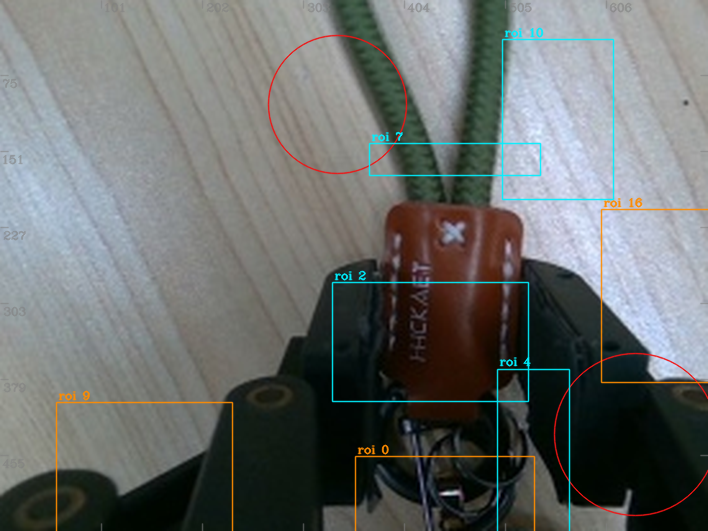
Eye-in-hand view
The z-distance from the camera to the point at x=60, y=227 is 117 mm.
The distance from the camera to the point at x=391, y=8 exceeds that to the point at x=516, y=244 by 23 mm.
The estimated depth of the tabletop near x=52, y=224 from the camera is 117 mm.
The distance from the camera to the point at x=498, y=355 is 84 mm.
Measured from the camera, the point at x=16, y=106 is 116 mm away.
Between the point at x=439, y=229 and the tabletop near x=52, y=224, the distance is 81 mm.
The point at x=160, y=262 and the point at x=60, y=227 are 21 mm apart.
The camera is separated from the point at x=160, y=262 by 115 mm.
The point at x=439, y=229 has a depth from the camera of 82 mm.
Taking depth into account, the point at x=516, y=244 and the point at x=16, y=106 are 101 mm apart.
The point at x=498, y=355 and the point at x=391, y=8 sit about 69 mm from each other.
